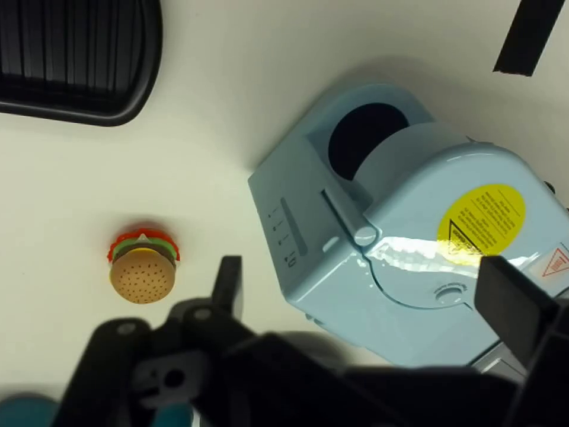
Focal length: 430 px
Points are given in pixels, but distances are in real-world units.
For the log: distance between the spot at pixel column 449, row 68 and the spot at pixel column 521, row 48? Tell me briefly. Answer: Just about 84 millimeters.
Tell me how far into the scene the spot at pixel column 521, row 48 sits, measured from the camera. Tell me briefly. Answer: Looks like 479 millimeters.
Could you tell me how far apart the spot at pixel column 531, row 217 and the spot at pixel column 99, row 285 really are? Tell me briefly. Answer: 456 millimeters or so.
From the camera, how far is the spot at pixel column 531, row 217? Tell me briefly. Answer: Approximately 312 millimeters.
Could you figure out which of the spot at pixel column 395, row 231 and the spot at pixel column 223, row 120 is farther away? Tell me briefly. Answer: The spot at pixel column 223, row 120 is more distant.
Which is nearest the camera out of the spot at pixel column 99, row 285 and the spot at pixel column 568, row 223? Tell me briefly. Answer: The spot at pixel column 568, row 223, I think.
